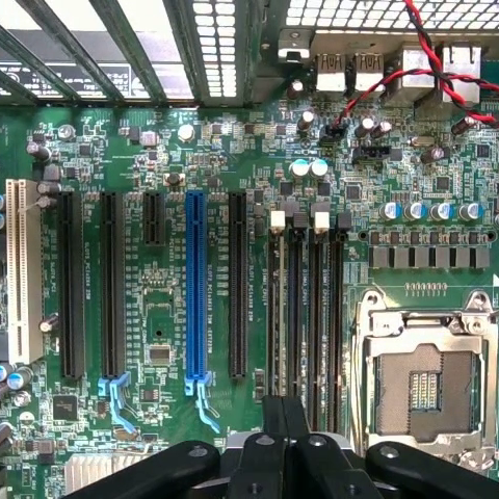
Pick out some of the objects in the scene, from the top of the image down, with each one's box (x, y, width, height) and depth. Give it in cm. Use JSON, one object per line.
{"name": "white PCI slot", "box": [6, 179, 38, 185], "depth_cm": 18.7}
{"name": "blue PCIe slot", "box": [185, 191, 34, 241], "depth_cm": 19.7}
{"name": "black PCIe slot", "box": [57, 192, 28, 186], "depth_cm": 19.7}
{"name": "black PCIe slot", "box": [100, 192, 26, 185], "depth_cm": 19.5}
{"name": "black PCIe slot", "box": [229, 192, 19, 186], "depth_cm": 20.2}
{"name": "black RAM slot", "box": [142, 192, 23, 54], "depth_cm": 19.7}
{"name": "black PCIe slot", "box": [287, 230, 17, 166], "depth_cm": 20.4}
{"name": "black PCIe slot", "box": [326, 232, 18, 200], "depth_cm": 20.7}
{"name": "black PCIe slot", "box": [307, 233, 17, 198], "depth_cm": 20.4}
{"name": "black PCIe slot", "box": [266, 233, 16, 162], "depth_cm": 20.7}
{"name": "blue silver capacitor", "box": [6, 366, 27, 24], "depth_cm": 19.6}

